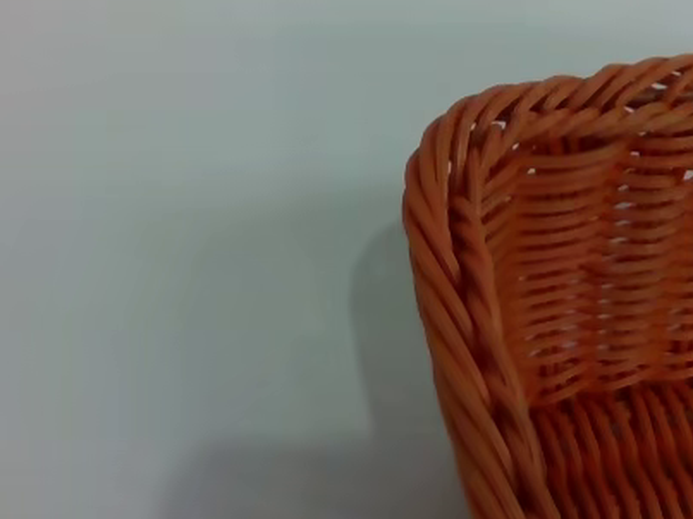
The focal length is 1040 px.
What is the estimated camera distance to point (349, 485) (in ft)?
0.931

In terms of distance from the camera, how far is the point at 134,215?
1.041 ft

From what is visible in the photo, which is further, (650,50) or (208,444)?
(650,50)

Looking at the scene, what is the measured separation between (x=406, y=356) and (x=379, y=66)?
4.18 inches

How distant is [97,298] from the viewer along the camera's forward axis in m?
0.302

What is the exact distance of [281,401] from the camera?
294 mm

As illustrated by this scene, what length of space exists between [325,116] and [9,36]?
107 millimetres

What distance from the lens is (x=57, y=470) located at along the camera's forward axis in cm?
27.6

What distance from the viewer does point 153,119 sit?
0.335 metres

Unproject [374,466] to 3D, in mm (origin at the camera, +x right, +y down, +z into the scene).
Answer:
(8, 57, 287)

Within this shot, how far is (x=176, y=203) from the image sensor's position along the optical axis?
0.321 m

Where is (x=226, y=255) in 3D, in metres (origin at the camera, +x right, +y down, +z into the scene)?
(-0.036, -0.001, 0.314)

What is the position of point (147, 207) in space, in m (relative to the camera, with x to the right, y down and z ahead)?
(-0.061, -0.016, 0.319)

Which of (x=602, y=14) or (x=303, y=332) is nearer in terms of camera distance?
(x=303, y=332)

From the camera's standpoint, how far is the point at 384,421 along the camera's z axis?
294 millimetres

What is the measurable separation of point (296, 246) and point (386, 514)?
86 mm

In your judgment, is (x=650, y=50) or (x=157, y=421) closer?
(x=157, y=421)

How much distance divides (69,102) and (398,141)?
10.6 centimetres

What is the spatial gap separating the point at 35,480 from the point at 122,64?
0.142 metres

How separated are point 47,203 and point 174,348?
0.062m

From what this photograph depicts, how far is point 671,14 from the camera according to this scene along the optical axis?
1.245 feet
